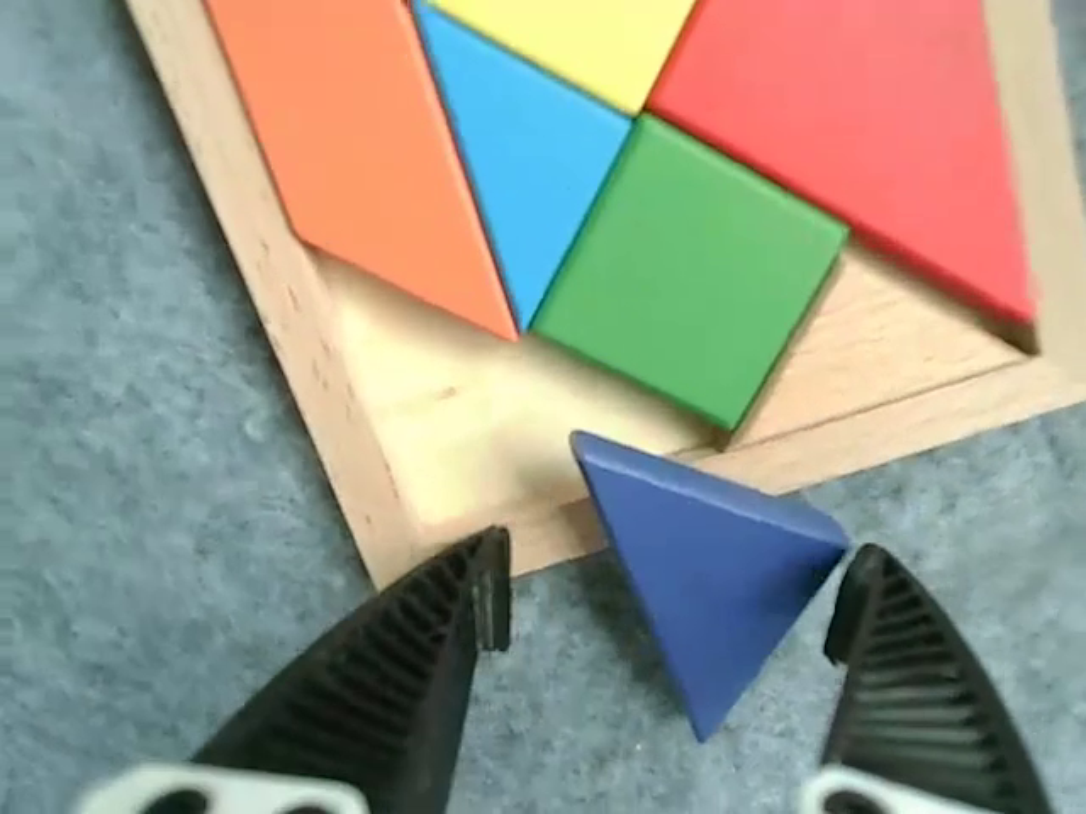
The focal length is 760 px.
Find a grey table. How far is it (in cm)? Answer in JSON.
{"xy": [136, 507], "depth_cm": 12.4}
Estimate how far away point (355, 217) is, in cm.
10.6
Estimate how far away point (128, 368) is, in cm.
11.9
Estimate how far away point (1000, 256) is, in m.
0.115
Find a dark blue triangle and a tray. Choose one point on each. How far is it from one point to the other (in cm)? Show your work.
Dark blue triangle: at (723, 560), depth ~ 11.5 cm
Tray: at (323, 365), depth ~ 11.3 cm
Difference in the image plane ~ 6.6 cm
Depth difference = 11.5 - 11.3 = 0.2 cm
Total distance = sqrt(difference in the image plane**2 + depth difference**2) = sqrt(6.6**2 + 0.2**2) = 6.6 cm
